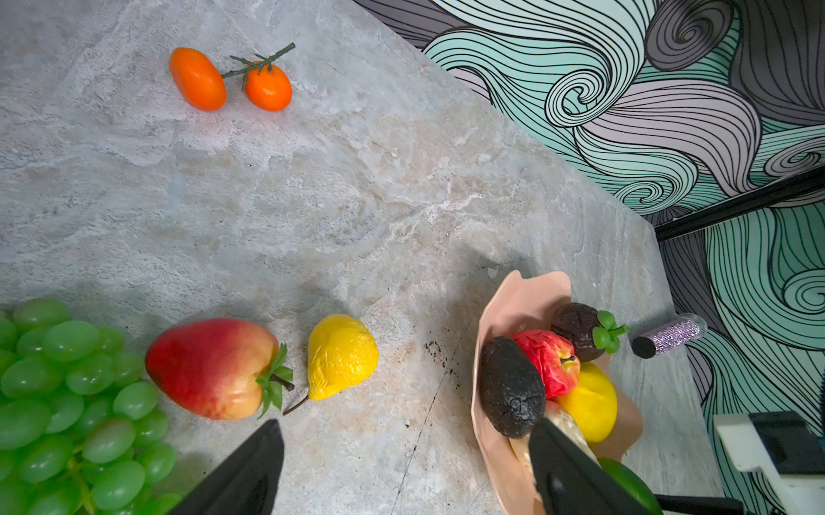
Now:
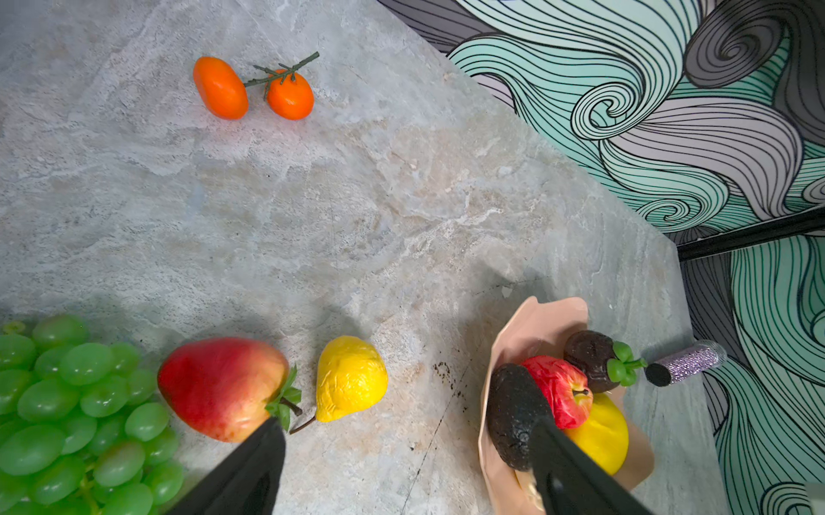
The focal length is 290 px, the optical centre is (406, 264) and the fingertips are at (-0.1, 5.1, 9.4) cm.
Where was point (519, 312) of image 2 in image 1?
[503, 286]
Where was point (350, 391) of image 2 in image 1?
[342, 364]
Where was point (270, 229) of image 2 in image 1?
[254, 216]
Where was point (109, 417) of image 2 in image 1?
[96, 395]
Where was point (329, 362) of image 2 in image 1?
[319, 338]
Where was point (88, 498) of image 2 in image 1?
[77, 479]
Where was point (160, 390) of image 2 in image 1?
[148, 374]
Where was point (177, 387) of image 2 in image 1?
[165, 368]
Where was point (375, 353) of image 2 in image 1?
[365, 329]
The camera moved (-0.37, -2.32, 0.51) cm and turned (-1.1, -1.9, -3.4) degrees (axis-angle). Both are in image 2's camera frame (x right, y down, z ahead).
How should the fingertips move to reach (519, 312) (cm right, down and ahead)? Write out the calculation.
Same point in image 1: (503, 286)
Lens distortion: small
Without the rotation = (503, 286) rotated by (1.1, 1.9, 3.4) degrees = (512, 287)
Parallax in y = 287 - 312 = -25 px
Pixels from centre = 287 - 264 = 23 px
Depth = (focal length × move down - pixels from centre × move ahead) / parallax = (290 × (-2.32) - 23 × 0.51) / (-25) = (-672.8 - 11.73) / (-25) = -684.53 / (-25) = 27.4 cm
Right of the camera ≈ 10.7 cm
Down from the camera ≈ 4.3 cm
From the fingertips = (right, down, depth) - fingertips = (10.7, 4.3, 27.4) - (-0.1, 5.1, 9.4) = (10.8, -0.8, 18.0) cm
Between the fingers? no
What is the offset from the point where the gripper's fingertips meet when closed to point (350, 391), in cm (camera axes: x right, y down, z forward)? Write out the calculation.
Same point in image 1: (342, 364)
Lens distortion: small
Without the rotation = (342, 364) rotated by (1.1, 1.9, 3.4) degrees = (347, 354)
Parallax in y = 354 - 391 = -37 px
Pixels from centre = 354 - 264 = 90 px
Depth = (focal length × move down - pixels from centre × move ahead) / parallax = (290 × (-2.32) - 90 × 0.51) / (-37) = (-672.8 - 45.9) / (-37) = -718.7 / (-37) = 19.4 cm
Right of the camera ≈ -3.7 cm
Down from the camera ≈ 7.9 cm
From the fingertips = (right, down, depth) - fingertips = (-3.7, 7.9, 19.4) - (-0.1, 5.1, 9.4) = (-3.6, 2.8, 10.0) cm
Between the fingers? no
